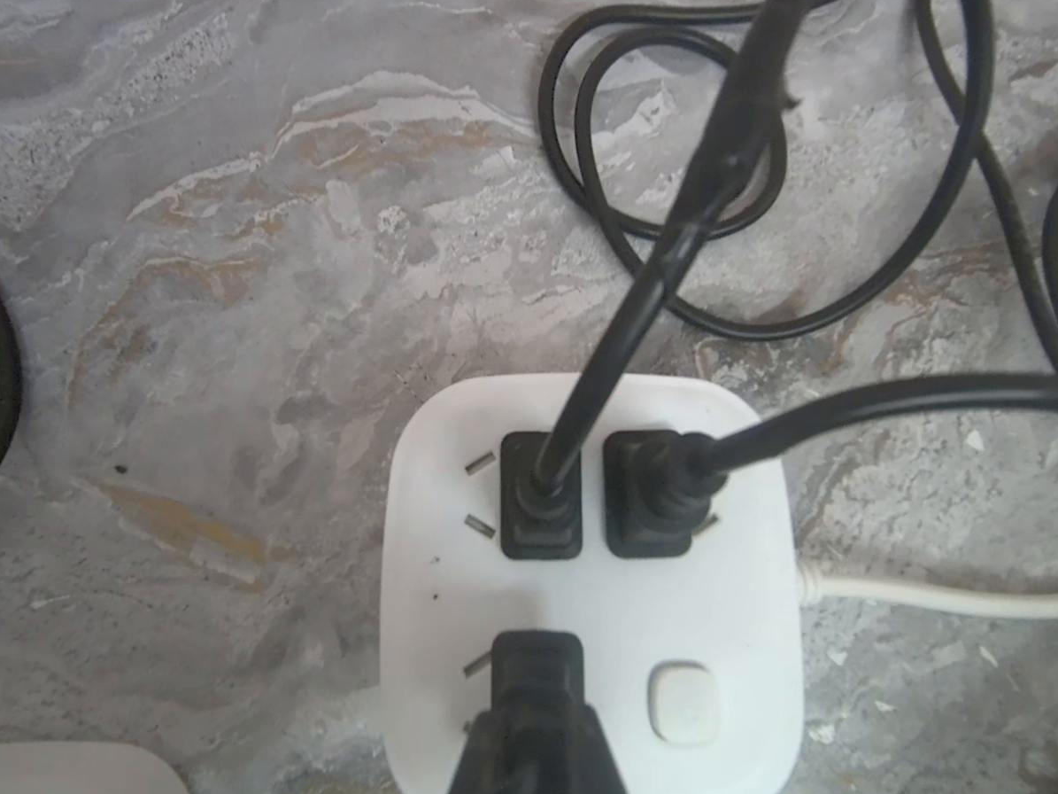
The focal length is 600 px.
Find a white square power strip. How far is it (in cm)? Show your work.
Pixel: (683, 626)
Edges: (381, 605), (798, 605)
Span in the image = 798 − 381 = 417 px
Physical span ≈ 9.4 cm
Distance = focal length × physical span ÷ span in the image = 600 × 9.4 ÷ 417 = 13.5 cm
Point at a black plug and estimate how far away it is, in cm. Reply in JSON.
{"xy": [660, 489], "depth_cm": 11.4}
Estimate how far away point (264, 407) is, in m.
0.165
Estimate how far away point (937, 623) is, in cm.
16.8
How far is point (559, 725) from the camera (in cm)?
9.0
